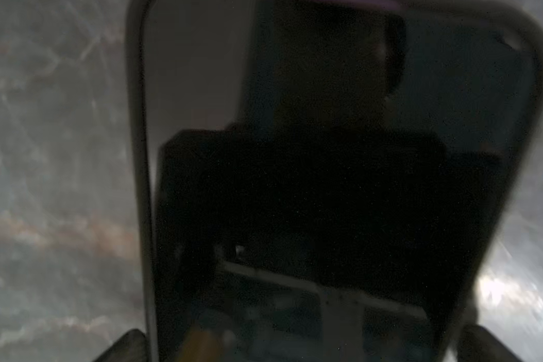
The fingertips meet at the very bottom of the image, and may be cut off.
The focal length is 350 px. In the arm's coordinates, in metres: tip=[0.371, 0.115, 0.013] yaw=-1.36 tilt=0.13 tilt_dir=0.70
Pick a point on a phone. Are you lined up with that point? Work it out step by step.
Phone: pixel (335, 107)
Spot straight below the gripper: (303, 339)
Offset right in the picture: about 0.008 m
Offset up in the picture: about 0.064 m
Picture right, in the arm's axes = (cos(yaw), sin(yaw)) = (cos(-1.36), sin(-1.36)) = (0.209, -0.978)
Picture up, in the arm's axes = (-sin(yaw), cos(yaw)) = (0.978, 0.209)
Move = offset right * picture right + offset up * picture up = 0.008 * (0.209, -0.978) + 0.064 * (0.978, 0.209) = (0.064, 0.006) m
Target = tip + move = (0.371, 0.115) + (0.064, 0.006) = (0.435, 0.121) m
Length of the move = sqrt(0.064^2 + 0.006^2) = 0.064 m
Lined up (within 0.02 m)? 0.064 >= 0.02, so no
